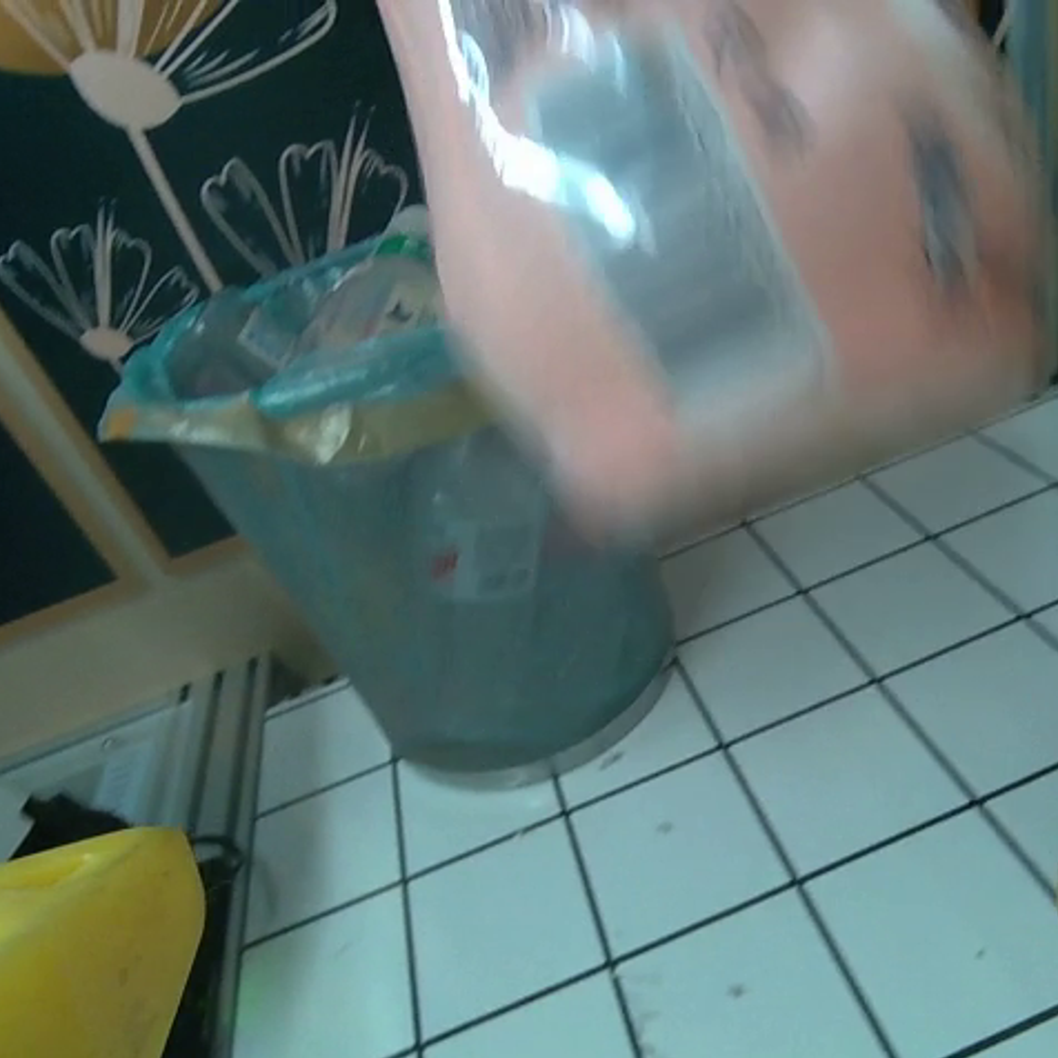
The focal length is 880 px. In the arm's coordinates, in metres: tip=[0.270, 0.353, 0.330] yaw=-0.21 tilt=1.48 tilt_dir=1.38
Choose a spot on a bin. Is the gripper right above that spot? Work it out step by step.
Bin: pixel (503, 643)
Going straight down, the gripper lands: below the picture
Gap right in the picture ≈ -0.110 m
Gap up in the picture ≈ 0.314 m
Picture right, in the arm's axes = (cos(yaw), sin(yaw)) = (cos(-0.21), sin(-0.21)) = (0.978, -0.208)
Picture up, in the arm's axes = (-sin(yaw), cos(yaw)) = (0.208, 0.978)
Move = gap right × picture right + gap up × picture up = -0.110 × (0.978, -0.208) + 0.314 × (0.208, 0.978) = (-0.042, 0.330) m
Goal = tip + move = (0.270, 0.353) + (-0.042, 0.330) = (0.228, 0.683) m
Length of the move = √((-0.042)² + 0.330²) = 0.333 m
Lined up (within 0.02 m)? 0.333 ≥ 0.02, so no
